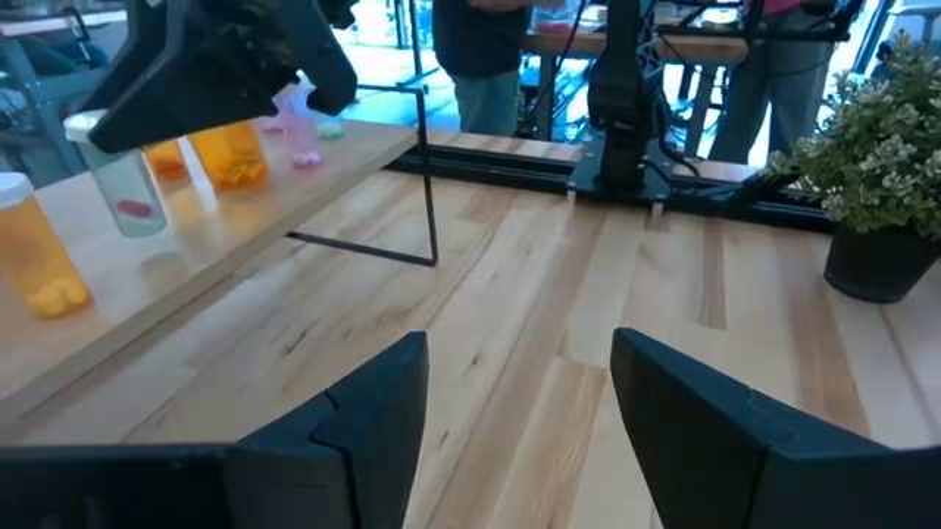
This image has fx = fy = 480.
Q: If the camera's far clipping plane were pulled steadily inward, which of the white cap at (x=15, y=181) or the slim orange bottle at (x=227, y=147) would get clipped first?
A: the slim orange bottle
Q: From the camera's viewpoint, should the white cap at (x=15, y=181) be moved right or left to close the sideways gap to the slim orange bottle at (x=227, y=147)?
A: right
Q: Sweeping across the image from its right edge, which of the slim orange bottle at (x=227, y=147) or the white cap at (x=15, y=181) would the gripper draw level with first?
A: the slim orange bottle
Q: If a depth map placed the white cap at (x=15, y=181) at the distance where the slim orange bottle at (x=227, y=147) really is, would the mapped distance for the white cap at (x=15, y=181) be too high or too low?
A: too high
